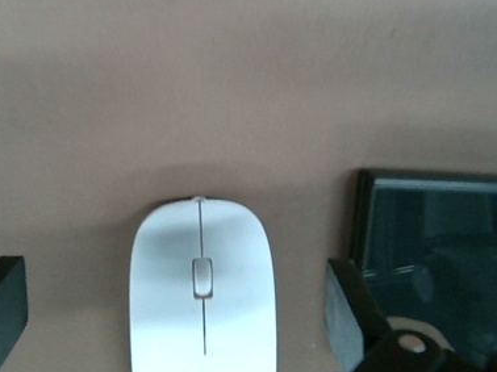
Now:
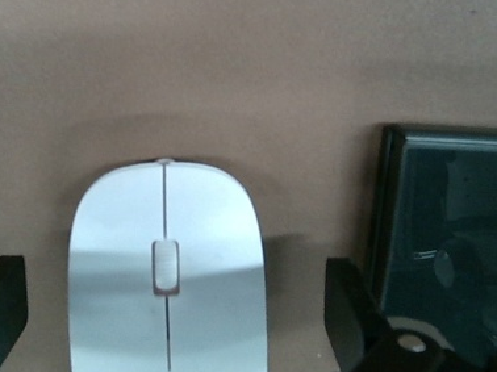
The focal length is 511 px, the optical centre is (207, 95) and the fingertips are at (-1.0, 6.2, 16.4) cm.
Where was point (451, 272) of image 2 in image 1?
[431, 286]
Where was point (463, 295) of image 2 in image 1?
[444, 308]
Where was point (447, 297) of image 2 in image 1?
[429, 310]
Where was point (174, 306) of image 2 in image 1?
[208, 307]
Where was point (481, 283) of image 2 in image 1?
[463, 298]
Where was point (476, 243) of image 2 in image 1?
[455, 260]
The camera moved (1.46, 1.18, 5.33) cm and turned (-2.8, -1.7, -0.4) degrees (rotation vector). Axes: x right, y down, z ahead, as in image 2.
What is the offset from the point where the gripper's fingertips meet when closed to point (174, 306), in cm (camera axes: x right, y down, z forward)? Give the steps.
Match in image 1: (208, 307)
Lens distortion: small
Without the rotation = (208, 307) rotated by (2.8, 1.7, 0.4) degrees = (222, 278)
Disparity in x = 222 - 174 = 48 px
Pixels from centre = 222 - 207 = 15 px
Depth = (focal length · move right - pixels from centre · move ahead) / disparity = (511 · 1.46 - 15 · 5.33) / 48 = (746.06 - 79.95) / 48 = 666.11 / 48 = 13.9 cm
Right of the camera = (x - centre x) · depth / focal length = (174 - 207) · 13.9 / 511 = -0.9 cm
Down from the camera = (y - centre y) · depth / focal length = (306 - 95) · 13.9 / 511 = 5.7 cm
From the fingertips = (right, down, depth) - fingertips = (-0.9, 5.7, 13.9) - (-1.0, 6.2, 16.4) = (0.1, -0.5, -2.5) cm
Between the fingers? yes
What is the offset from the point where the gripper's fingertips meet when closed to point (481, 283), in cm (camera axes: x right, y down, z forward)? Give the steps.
Match in image 1: (463, 298)
Lens distortion: small
Without the rotation = (463, 298) rotated by (2.8, 1.7, 0.4) degrees = (476, 274)
Disparity in y = 274 - 283 = -9 px, too small to triangulate
Depth by eye ≈ 15.5 cm
Right of the camera = (x - centre x) · depth / focal length = (481 - 207) · 15.5 / 511 = 8.3 cm
Down from the camera = (y - centre y) · depth / focal length = (283 - 95) · 15.5 / 511 = 5.7 cm
From the fingertips = (right, down, depth) - fingertips = (8.3, 5.7, 15.5) - (-1.0, 6.2, 16.4) = (9.3, -0.5, -0.9) cm
Between the fingers? no
